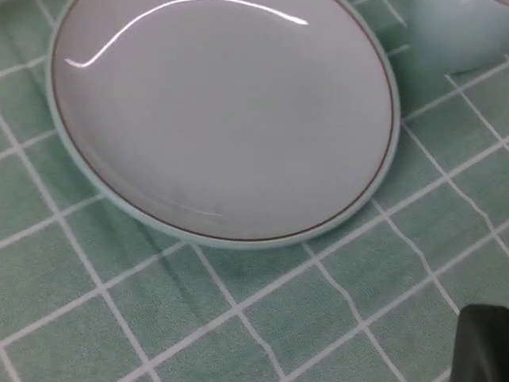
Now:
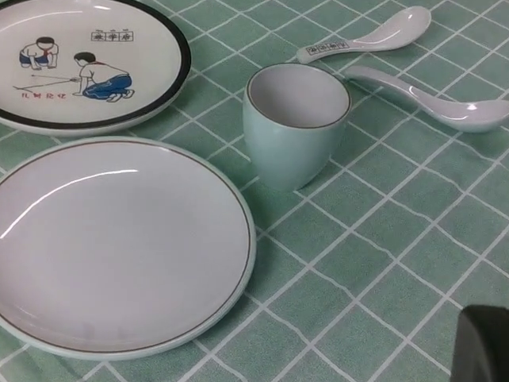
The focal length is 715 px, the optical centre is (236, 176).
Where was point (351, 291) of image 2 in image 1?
[491, 220]
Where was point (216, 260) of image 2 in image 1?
[344, 144]
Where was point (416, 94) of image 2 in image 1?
out of view
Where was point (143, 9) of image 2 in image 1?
out of view
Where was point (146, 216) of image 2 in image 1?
[266, 64]
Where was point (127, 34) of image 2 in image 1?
out of view
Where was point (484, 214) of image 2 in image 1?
out of view
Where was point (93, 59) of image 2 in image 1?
out of view
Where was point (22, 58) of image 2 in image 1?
out of view
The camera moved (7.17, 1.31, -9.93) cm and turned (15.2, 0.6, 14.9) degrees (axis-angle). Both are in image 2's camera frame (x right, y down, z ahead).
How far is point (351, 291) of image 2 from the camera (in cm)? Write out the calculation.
Match in image 1: (491, 220)
Lens distortion: small
Corrected for the turn = (491, 220) rotated by (-15.2, -0.6, -14.9) degrees = (521, 345)
Parallax in x = 521 - 351 = 170 px
Pixels from centre = 521 - 236 = 285 px
Depth = (focal length * move right - pixels from centre * move ahead) / parallax = (715 * 7.17 - 285 * (-9.93)) / 170 = (5126.55 - (-2830.05)) / 170 = 7956.6 / 170 = 46.8 cm
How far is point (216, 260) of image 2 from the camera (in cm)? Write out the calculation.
Match in image 1: (344, 144)
Lens distortion: small
Corrected for the turn = (344, 144) rotated by (-15.2, -0.6, -14.9) degrees = (351, 307)
Parallax in x = 351 - 216 = 135 px
Pixels from centre = 351 - 236 = 115 px
Depth = (focal length * move right - pixels from centre * move ahead) / parallax = (715 * 7.17 - 115 * (-9.93)) / 135 = (5126.55 - (-1141.95)) / 135 = 6268.5 / 135 = 46.4 cm
